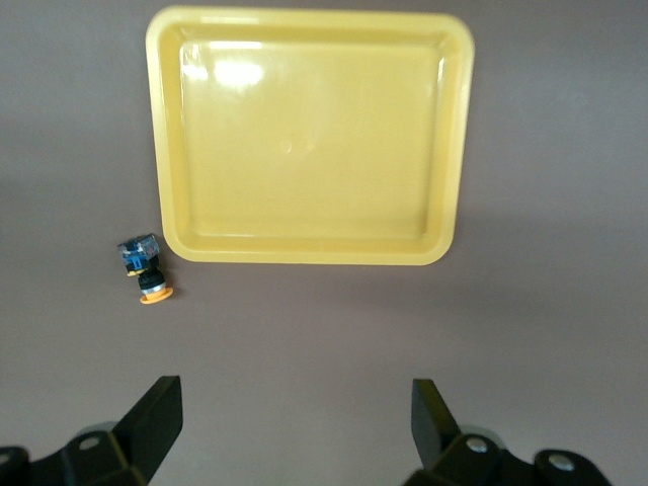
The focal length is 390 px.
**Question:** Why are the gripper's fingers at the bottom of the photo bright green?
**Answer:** They are black, not green.

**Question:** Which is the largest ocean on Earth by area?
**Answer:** The Pacific Ocean.

**Question:** teleop check: sideways distance from claw to the point at [145, 269], in m? No need to be exact.
**Answer:** Left: 0.20 m.

**Question:** Is the gripper going to be short of the point at [145, 269] even after moving 0.7 m in the direction it points?
**Answer:** No.

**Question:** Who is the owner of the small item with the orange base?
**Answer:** The photo does not show who owns it, so I cannot tell.

**Question:** How far should I advance the hand so its fingertips are level with the yellow tray at [310, 142], in m? No need to be exact.
**Answer:** Around 0.30 m.

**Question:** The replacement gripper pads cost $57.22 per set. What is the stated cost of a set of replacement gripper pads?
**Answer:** A set of replacement gripper pads costs $57.22.

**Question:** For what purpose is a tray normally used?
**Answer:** Holding or carrying items.

